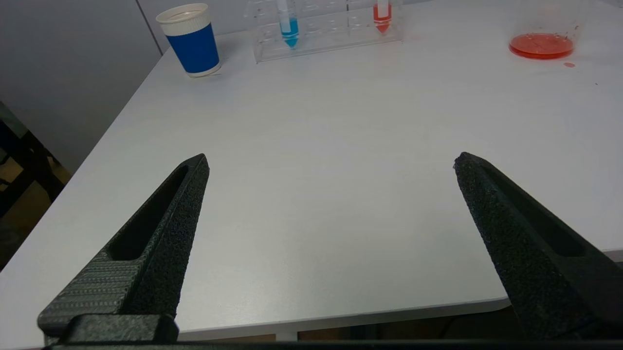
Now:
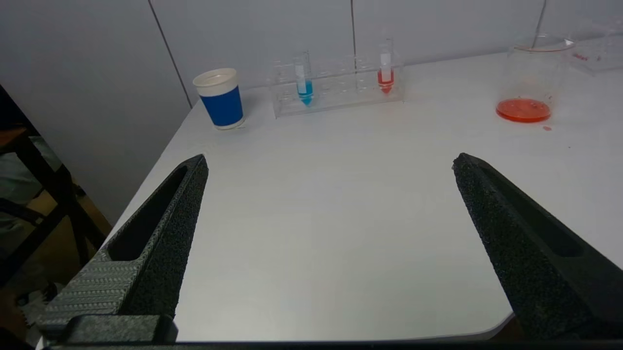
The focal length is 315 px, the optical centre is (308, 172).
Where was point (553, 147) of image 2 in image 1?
[577, 86]
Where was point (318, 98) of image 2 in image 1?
[304, 39]
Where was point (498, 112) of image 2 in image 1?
[512, 48]
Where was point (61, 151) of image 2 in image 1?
[18, 111]
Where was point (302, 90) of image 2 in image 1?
[286, 29]
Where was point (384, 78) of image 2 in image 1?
[381, 14]
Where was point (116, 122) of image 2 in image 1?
[78, 76]
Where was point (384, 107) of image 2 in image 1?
[381, 48]
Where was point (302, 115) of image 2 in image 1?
[286, 59]
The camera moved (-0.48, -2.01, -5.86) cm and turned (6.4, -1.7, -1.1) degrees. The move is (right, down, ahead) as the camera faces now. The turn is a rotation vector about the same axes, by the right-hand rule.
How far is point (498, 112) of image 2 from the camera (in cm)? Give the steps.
Same point in image 1: (512, 48)
Lens distortion: small
With the camera's turn undone = (512, 48) rotated by (-6.4, 1.7, 1.1) degrees = (520, 89)
Disparity in y = 89 - 112 = -23 px
Pixels from centre = 89 - 172 = -83 px
Depth = (focal length * move down - pixels from centre * move ahead) / disparity = (315 * (-2.01) - (-83) * (-5.86)) / (-23) = (-633.15 - 486.38) / (-23) = -1119.53 / (-23) = 48.7 cm
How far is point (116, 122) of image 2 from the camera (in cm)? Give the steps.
Same point in image 1: (78, 76)
Lens distortion: small
With the camera's turn undone = (78, 76) rotated by (-6.4, 1.7, 1.1) degrees = (99, 111)
Disparity in x = 99 - 116 = -17 px
Pixels from centre = 99 - 308 = -209 px
Depth = (focal length * move right - pixels from centre * move ahead) / disparity = (315 * (-0.48) - (-209) * (-5.86)) / (-17) = (-151.2 - 1224.74) / (-17) = -1375.94 / (-17) = 80.9 cm
